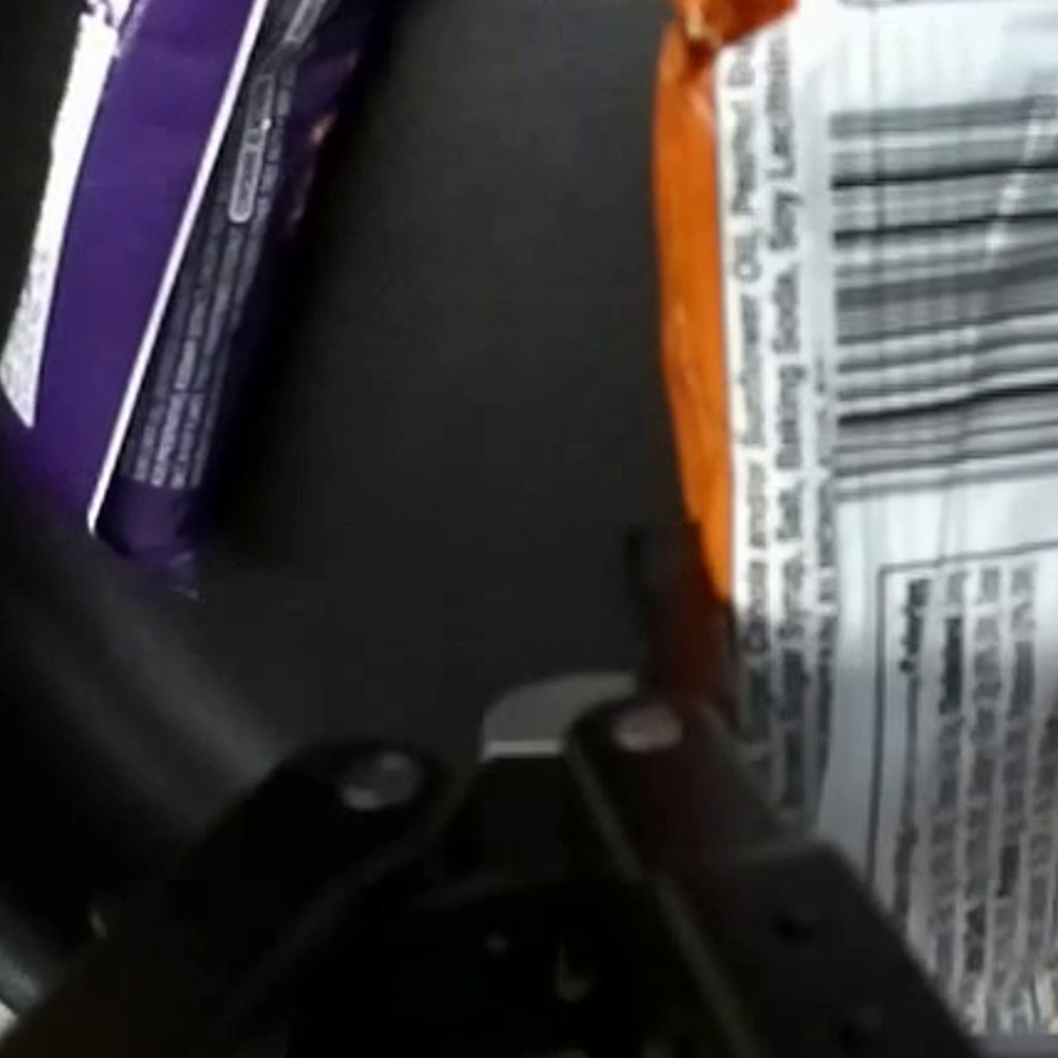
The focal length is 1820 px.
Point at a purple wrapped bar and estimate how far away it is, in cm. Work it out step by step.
Position in the image: (216, 92)
Opposite edges: (77, 40), (333, 125)
Size in the image = sqrt((333 - 77)^2 + (125 - 40)^2) = 270 px
Real size: about 3.8 cm
Depth = focal length * real size / size in the image = 1820 * 3.8 / 270 = 25.6 cm
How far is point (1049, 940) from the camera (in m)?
0.170
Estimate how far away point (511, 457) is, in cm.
29.4
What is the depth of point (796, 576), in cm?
14.9
